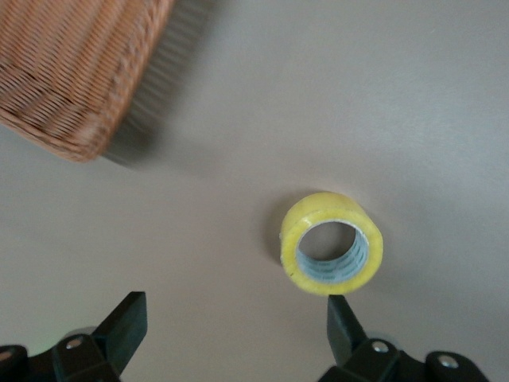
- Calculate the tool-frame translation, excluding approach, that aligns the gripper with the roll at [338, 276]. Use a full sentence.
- It's 107 mm to the right and 53 mm down in the gripper's frame.
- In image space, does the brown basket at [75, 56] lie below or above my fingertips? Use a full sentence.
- In the image, the brown basket at [75, 56] is above the fingertips.
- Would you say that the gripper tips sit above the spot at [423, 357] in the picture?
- Yes.
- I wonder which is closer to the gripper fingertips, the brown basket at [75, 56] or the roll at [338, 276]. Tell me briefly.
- My pick is the roll.
